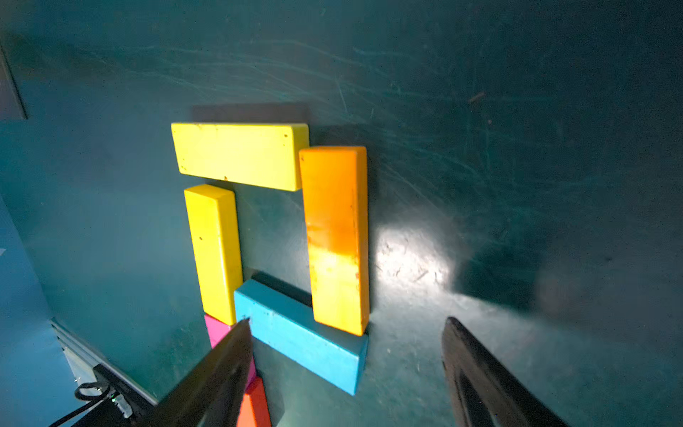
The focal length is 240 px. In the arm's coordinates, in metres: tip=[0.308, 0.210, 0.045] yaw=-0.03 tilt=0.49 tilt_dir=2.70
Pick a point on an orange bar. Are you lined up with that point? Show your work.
Orange bar: pixel (336, 237)
Going straight down, the gripper lands at: (367, 298)
Offset right in the picture ≈ -0.015 m
Offset up in the picture ≈ 0.031 m
Picture right, in the arm's axes = (cos(yaw), sin(yaw)) = (cos(-0.03), sin(-0.03)) = (1.000, -0.030)
Picture up, in the arm's axes = (-sin(yaw), cos(yaw)) = (0.030, 1.000)
Move = offset right × picture right + offset up × picture up = -0.015 × (1.000, -0.030) + 0.031 × (0.030, 1.000) = (-0.014, 0.031) m
Target = tip + move = (0.308, 0.210) + (-0.014, 0.031) = (0.294, 0.241) m
Distance to move = √((-0.014)² + 0.031²) = 0.034 m
Lined up (within 0.02 m)? 0.034 ≥ 0.02, so no
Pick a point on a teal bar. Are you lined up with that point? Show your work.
Teal bar: pixel (299, 340)
Going straight down, the gripper lands at: (367, 298)
Offset right in the picture ≈ -0.040 m
Offset up in the picture ≈ -0.036 m
Picture right, in the arm's axes = (cos(yaw), sin(yaw)) = (cos(-0.03), sin(-0.03)) = (1.000, -0.030)
Picture up, in the arm's axes = (-sin(yaw), cos(yaw)) = (0.030, 1.000)
Move = offset right × picture right + offset up × picture up = -0.040 × (1.000, -0.030) + (-0.036) × (0.030, 1.000) = (-0.041, -0.035) m
Target = tip + move = (0.308, 0.210) + (-0.041, -0.035) = (0.267, 0.175) m
Distance to move = √((-0.041)² + (-0.035)²) = 0.054 m
Lined up (within 0.02 m)? 0.054 ≥ 0.02, so no
